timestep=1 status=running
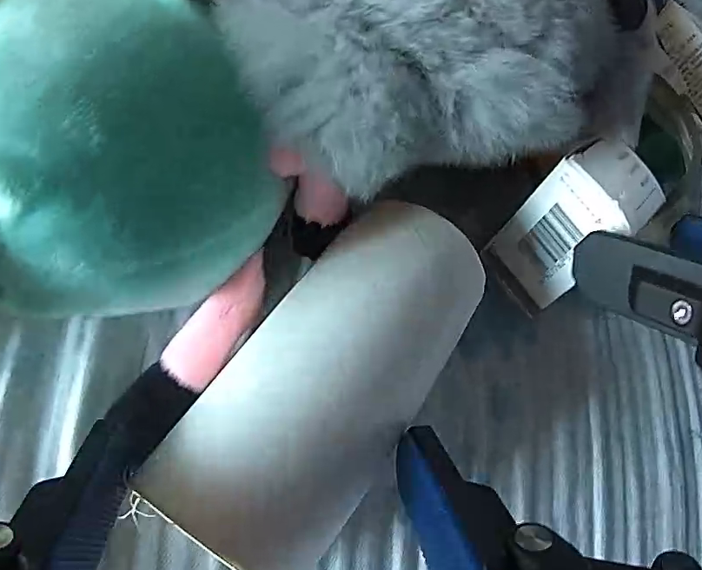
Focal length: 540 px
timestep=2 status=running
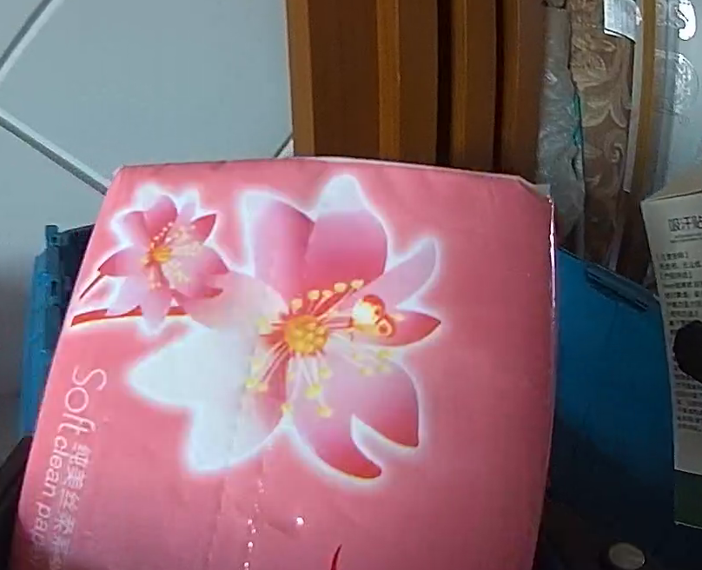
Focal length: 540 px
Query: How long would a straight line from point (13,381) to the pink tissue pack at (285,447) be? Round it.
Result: 0.78 meters
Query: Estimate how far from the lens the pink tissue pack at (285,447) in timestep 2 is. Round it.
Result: 0.08 meters
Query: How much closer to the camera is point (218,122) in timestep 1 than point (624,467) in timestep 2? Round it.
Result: 0.27 meters
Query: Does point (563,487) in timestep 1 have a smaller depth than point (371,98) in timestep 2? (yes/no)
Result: yes
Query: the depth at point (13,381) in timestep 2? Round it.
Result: 0.68 meters
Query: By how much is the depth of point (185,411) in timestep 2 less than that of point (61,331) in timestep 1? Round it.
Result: 0.06 meters
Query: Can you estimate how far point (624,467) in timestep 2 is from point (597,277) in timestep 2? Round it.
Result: 0.15 meters
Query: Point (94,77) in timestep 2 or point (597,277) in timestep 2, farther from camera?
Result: point (94,77) in timestep 2
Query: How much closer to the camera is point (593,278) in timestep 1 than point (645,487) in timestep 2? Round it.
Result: 0.21 meters
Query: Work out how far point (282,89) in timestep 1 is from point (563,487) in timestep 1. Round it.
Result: 0.14 meters
